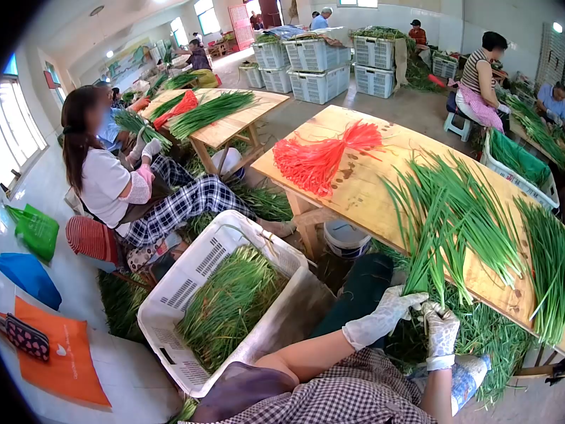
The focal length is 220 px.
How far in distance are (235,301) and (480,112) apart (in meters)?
2.20

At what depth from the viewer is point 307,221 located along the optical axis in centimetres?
70.5

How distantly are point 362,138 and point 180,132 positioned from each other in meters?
0.84

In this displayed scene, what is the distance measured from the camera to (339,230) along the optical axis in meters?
1.17

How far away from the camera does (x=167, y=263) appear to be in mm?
1367

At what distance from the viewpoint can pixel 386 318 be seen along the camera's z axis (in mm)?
318

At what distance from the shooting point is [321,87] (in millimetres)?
2035

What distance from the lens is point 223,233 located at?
982 mm

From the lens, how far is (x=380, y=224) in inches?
18.09

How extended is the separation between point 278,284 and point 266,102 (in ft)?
2.96

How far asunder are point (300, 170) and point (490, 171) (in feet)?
2.14

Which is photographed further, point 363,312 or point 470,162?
point 470,162

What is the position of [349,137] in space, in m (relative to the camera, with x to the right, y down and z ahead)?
(0.206, -0.235, 0.626)

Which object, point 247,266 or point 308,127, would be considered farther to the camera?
point 247,266

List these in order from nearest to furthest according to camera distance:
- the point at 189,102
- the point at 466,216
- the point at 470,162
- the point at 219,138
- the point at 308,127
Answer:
the point at 466,216
the point at 470,162
the point at 308,127
the point at 219,138
the point at 189,102

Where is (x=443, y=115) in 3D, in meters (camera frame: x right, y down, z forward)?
(1.976, -1.246, 1.966)

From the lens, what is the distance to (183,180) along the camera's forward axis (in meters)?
1.43

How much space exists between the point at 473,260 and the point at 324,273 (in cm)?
80.9

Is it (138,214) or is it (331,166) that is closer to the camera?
(331,166)

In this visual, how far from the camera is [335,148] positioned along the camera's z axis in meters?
0.59

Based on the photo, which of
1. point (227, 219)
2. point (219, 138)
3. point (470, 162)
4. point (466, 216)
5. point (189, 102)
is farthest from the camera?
point (189, 102)

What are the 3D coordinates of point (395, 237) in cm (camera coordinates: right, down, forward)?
(24.9, 5.5, 43.2)

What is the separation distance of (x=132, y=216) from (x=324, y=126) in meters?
0.89
